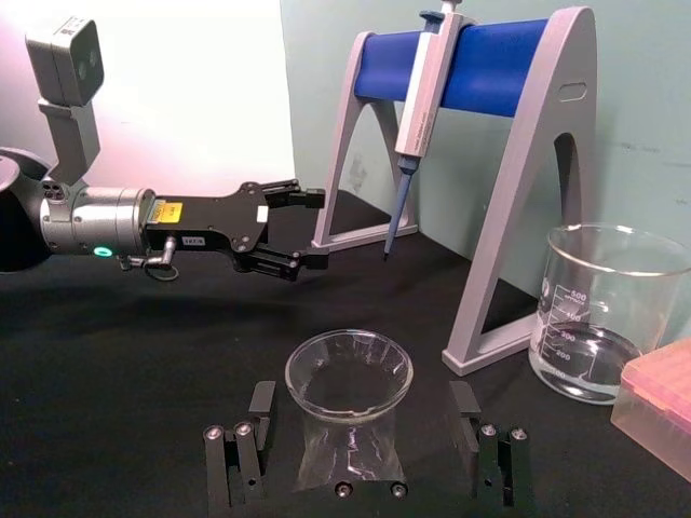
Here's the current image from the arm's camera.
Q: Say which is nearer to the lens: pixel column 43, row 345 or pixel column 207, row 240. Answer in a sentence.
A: That's pixel column 207, row 240.
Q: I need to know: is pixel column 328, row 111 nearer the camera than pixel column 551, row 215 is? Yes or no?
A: no
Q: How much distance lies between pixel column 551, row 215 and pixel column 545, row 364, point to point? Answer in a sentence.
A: I'd say 0.168 m.
